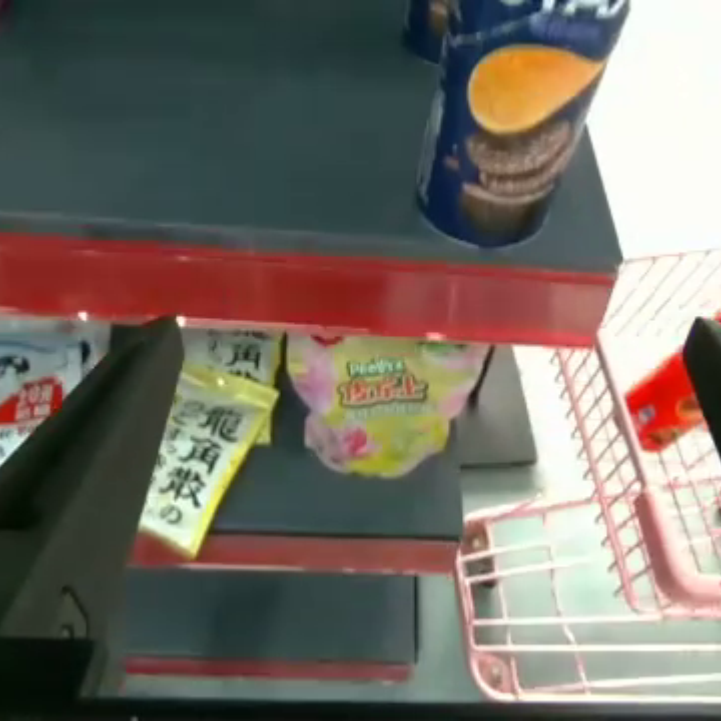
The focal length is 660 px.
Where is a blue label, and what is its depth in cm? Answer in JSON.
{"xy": [527, 47], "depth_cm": 21.8}
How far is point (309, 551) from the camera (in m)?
0.662
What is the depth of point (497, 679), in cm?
95.3
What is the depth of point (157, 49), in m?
0.370
